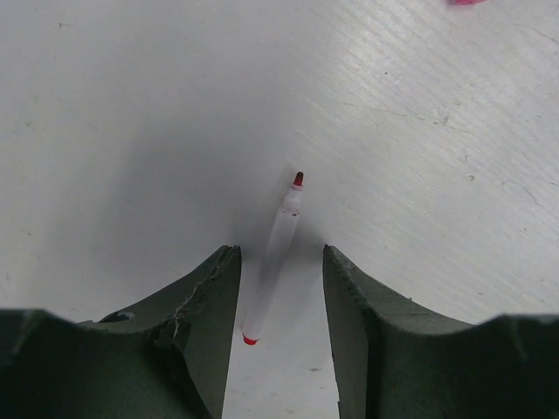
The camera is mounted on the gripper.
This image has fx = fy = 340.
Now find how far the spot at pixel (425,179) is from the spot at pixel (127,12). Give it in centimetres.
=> 12.6 centimetres
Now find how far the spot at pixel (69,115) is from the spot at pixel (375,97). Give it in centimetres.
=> 11.8 centimetres
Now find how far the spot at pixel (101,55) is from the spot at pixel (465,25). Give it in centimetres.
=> 12.9 centimetres
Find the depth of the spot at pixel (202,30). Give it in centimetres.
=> 12.0 centimetres
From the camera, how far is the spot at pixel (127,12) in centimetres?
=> 11.9 centimetres
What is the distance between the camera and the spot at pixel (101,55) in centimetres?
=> 12.4 centimetres
